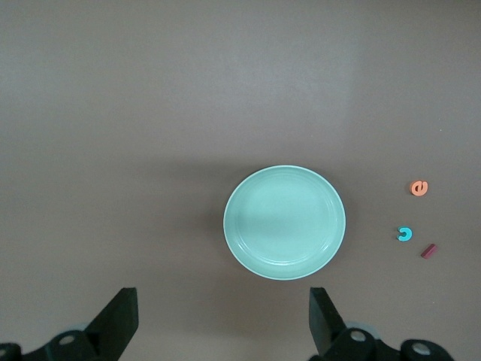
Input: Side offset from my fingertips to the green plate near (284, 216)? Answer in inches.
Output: My estimate is 3.1 in right.
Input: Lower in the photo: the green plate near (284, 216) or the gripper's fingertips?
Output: In the photo, the gripper's fingertips appear lower than the green plate near (284, 216).
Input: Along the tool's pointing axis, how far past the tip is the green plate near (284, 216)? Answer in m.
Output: Roughly 0.327 m.
